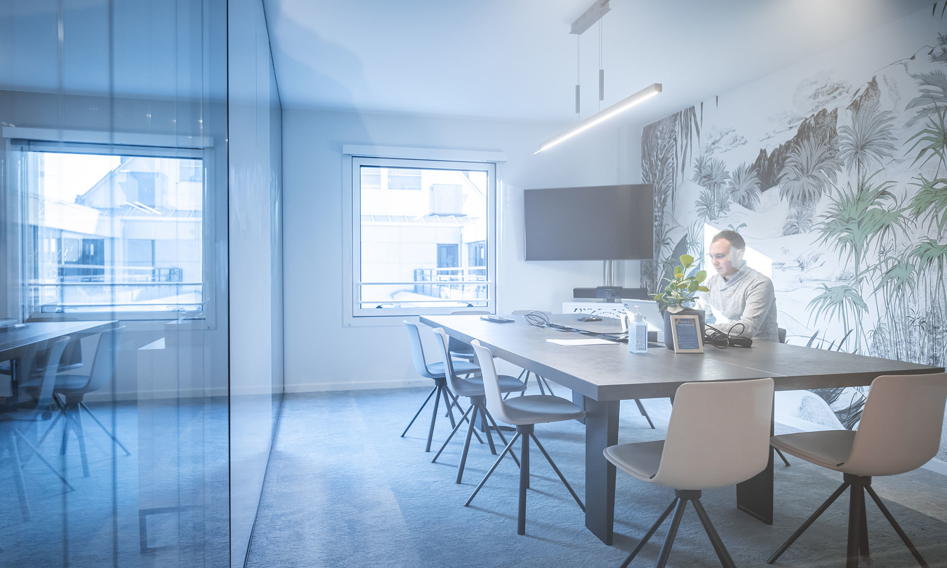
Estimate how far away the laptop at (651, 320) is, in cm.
353.9
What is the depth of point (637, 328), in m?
2.893
